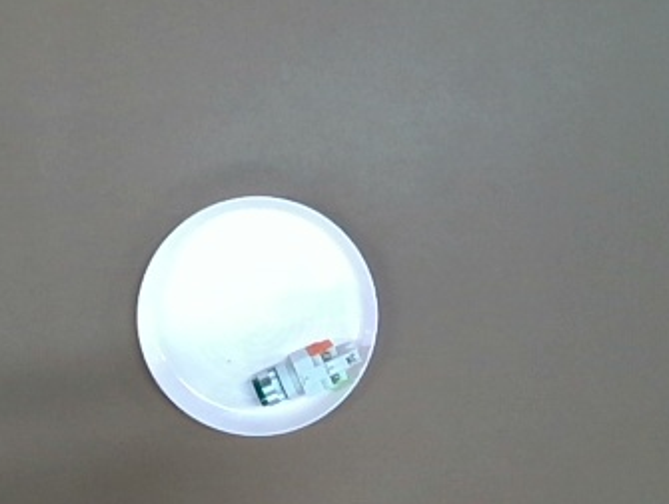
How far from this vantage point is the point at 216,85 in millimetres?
593

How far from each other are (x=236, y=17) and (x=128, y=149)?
128 millimetres

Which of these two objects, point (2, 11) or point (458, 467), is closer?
point (2, 11)

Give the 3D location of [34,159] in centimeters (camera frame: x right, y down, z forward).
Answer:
(-23.0, -7.2, 57.6)

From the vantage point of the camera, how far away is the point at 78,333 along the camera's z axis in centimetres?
58.5

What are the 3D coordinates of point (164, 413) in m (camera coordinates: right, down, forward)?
(-0.135, 0.128, 0.596)

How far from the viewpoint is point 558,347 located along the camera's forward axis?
25.10 inches

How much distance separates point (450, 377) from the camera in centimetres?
62.7

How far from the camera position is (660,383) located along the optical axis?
65.0 cm

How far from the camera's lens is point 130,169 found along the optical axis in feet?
1.924

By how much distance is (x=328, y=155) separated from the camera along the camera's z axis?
23.91 inches

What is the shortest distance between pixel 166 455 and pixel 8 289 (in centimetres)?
18.1

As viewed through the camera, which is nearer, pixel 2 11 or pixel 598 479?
pixel 2 11

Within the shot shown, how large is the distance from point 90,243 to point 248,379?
162mm

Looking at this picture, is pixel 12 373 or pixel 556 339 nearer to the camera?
pixel 12 373

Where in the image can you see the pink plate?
(246,295)

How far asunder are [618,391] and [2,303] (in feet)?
1.621

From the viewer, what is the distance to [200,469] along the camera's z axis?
60.2 centimetres
